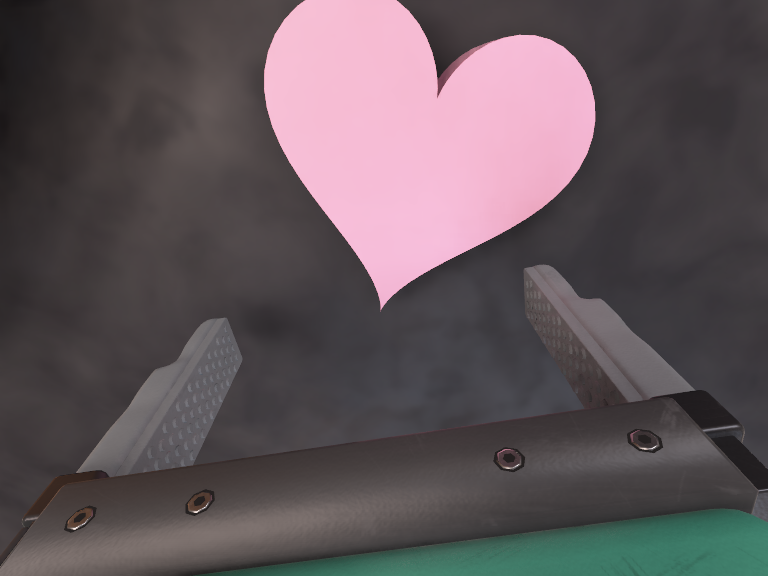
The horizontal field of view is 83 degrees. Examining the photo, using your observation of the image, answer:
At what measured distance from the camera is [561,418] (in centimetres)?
7.3

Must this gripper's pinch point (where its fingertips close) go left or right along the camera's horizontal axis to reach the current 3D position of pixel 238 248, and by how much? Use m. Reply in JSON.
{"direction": "left", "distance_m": 0.054}

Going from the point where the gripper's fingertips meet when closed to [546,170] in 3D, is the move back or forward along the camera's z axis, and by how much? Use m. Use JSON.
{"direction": "back", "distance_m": 0.027}

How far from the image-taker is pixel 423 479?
0.221ft

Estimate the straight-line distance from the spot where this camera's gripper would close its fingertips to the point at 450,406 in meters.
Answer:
0.071

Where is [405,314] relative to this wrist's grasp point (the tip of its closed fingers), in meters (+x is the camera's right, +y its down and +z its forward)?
(0.012, 0.001, 0.020)

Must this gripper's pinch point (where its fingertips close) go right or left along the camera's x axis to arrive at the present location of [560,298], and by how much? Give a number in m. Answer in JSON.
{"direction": "right", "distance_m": 0.057}

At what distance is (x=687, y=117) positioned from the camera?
0.152 metres

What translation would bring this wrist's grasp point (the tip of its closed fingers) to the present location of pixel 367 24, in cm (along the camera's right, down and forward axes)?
(-0.2, -8.3, -4.5)

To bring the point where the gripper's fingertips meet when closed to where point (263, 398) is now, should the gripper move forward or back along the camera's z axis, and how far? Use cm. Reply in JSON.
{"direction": "forward", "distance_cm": 3.8}

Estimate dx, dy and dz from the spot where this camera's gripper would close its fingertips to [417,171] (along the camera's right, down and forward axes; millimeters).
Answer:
(13, -47, -28)

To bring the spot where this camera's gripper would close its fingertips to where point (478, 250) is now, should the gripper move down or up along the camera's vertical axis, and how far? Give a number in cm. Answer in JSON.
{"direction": "up", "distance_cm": 2.5}

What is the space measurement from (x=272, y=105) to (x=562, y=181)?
9.3 cm

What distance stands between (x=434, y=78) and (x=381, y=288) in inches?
2.72

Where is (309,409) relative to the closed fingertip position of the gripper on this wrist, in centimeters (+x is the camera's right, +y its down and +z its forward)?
(-3.3, 4.7, 4.2)

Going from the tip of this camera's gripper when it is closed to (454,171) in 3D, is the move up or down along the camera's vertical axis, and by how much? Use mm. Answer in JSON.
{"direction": "up", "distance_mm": 47}

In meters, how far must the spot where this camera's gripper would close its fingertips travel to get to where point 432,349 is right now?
0.041

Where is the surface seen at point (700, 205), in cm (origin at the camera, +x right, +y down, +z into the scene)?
(12.1, -3.2, 16.6)

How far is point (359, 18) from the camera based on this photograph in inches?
4.66

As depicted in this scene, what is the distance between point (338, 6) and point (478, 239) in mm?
80
